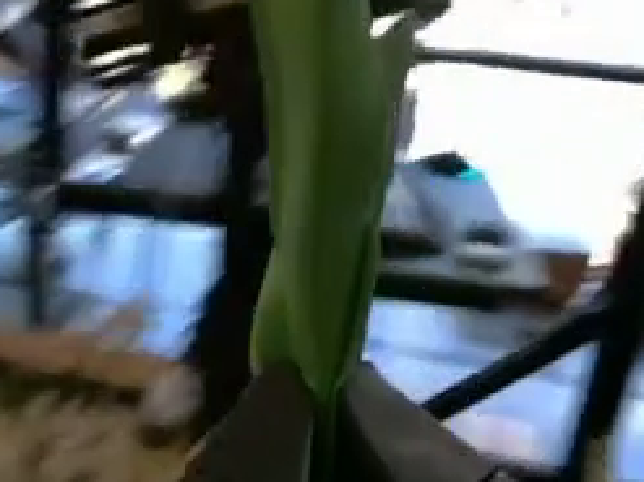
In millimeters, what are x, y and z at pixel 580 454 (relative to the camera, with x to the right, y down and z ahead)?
(232, 195, 790)

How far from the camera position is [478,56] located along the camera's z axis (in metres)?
3.37

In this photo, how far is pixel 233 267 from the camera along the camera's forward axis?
79.8 cm

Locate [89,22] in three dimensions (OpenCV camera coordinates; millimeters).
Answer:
(-104, -98, 372)

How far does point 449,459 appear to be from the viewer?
0.267 ft

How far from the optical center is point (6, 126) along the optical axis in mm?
2510

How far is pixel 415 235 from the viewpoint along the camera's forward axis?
4.646ft

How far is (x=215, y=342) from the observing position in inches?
31.97

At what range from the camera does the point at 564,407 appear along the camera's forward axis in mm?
802

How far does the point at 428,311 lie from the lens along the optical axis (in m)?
1.26

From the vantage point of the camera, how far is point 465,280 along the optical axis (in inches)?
49.75

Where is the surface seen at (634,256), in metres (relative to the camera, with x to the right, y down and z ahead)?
(0.256, 0.014, 0.727)
